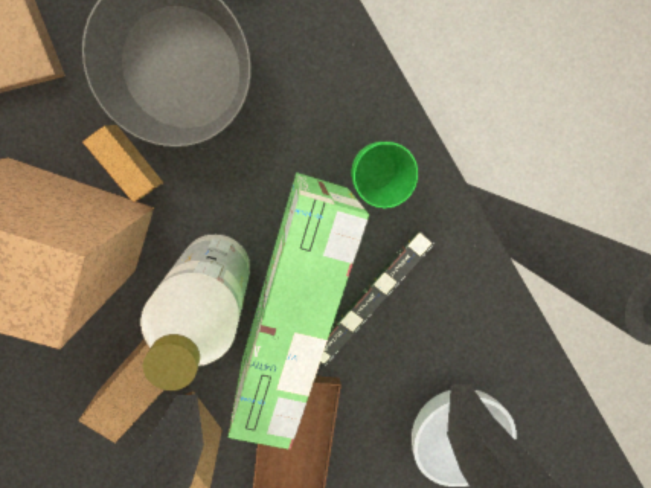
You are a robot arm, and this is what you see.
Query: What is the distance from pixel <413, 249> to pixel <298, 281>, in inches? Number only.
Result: 6.3
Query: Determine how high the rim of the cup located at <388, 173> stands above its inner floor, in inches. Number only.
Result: 1.9
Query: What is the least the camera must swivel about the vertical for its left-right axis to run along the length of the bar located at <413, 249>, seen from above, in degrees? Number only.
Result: 50
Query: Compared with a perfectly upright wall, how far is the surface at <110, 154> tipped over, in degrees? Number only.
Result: 90
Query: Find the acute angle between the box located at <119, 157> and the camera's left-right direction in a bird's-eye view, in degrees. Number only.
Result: 56
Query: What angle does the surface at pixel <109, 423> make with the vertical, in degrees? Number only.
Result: 90
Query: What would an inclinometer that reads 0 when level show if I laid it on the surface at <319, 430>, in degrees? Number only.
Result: 0
